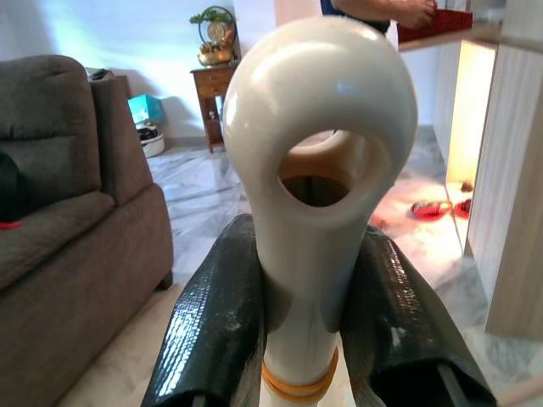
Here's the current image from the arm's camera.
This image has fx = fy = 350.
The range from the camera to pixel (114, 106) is 108.1cm.
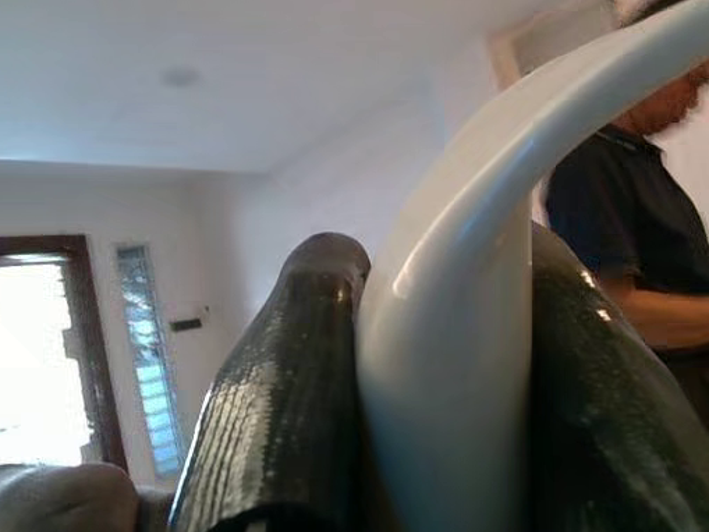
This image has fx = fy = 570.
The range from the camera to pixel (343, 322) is 6.9cm.
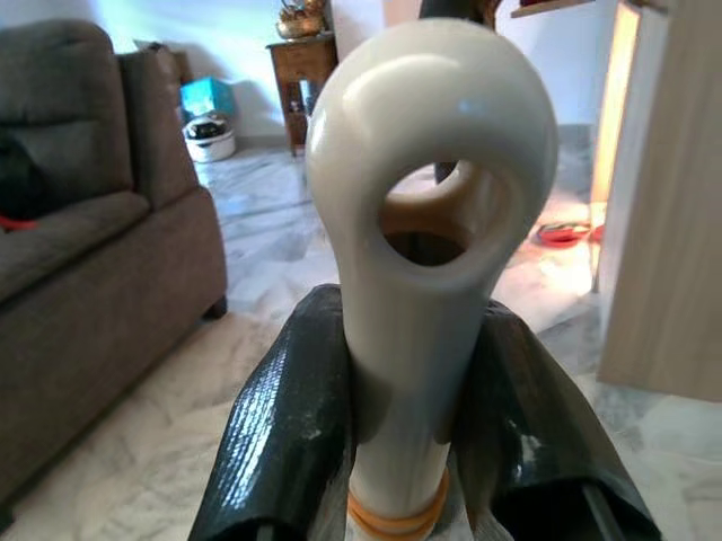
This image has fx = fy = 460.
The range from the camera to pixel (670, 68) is 75.9cm.
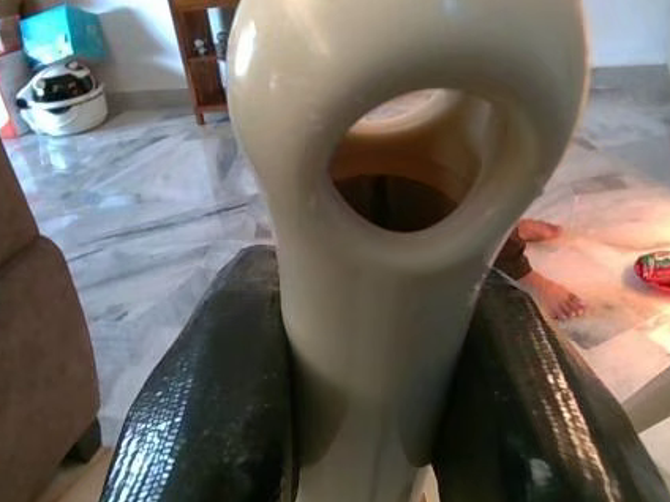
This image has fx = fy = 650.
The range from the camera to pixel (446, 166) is 6.7cm.
